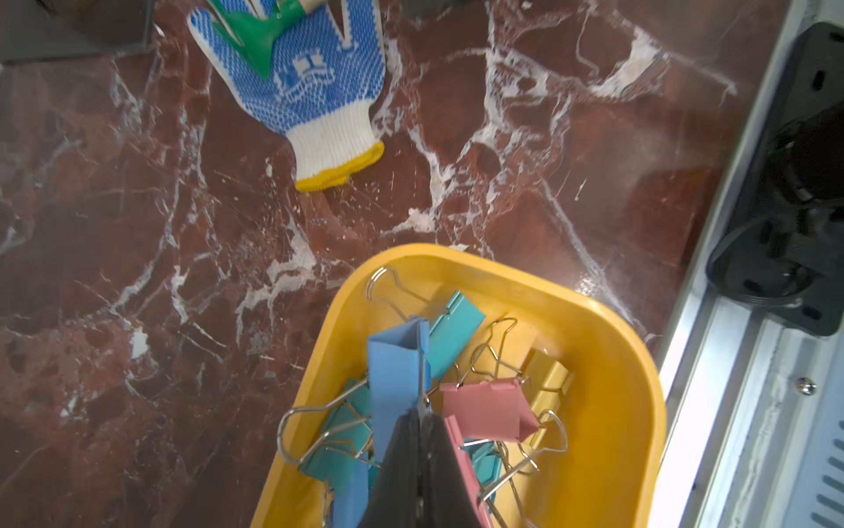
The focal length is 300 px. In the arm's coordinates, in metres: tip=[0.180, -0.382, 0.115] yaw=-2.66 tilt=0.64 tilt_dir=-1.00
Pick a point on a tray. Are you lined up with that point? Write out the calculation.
Tray: at (631, 365)
Going straight down, the gripper lands at: (430, 373)
Gap right in the picture: about 0.099 m
Gap up in the picture: about 0.010 m
Picture right, in the arm's axes = (cos(yaw), sin(yaw)) = (cos(-2.66), sin(-2.66)) = (-0.886, -0.463)
Picture up, in the arm's axes = (-sin(yaw), cos(yaw)) = (0.463, -0.886)
Move = gap right * picture right + gap up * picture up = 0.099 * (-0.886, -0.463) + 0.010 * (0.463, -0.886) = (-0.083, -0.055) m
New position = tip + move = (0.180, -0.382) + (-0.083, -0.055) = (0.097, -0.437) m
Distance to move = sqrt((-0.083)^2 + (-0.055)^2) = 0.100 m
Lined up (within 0.02 m)? 0.100 >= 0.02, so no
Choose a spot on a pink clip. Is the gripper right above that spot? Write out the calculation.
Pink clip: at (483, 407)
Going straight down, the gripper lands at: (430, 373)
Gap right in the picture: about 0.028 m
Gap up in the picture: about -0.009 m
Picture right, in the arm's axes = (cos(yaw), sin(yaw)) = (cos(-2.66), sin(-2.66)) = (-0.886, -0.463)
Picture up, in the arm's axes = (-sin(yaw), cos(yaw)) = (0.463, -0.886)
Move = gap right * picture right + gap up * picture up = 0.028 * (-0.886, -0.463) + (-0.009) * (0.463, -0.886) = (-0.029, -0.005) m
New position = tip + move = (0.180, -0.382) + (-0.029, -0.005) = (0.151, -0.387) m
Distance to move = sqrt((-0.029)^2 + (-0.005)^2) = 0.029 m
Lined up (within 0.02 m)? 0.029 >= 0.02, so no
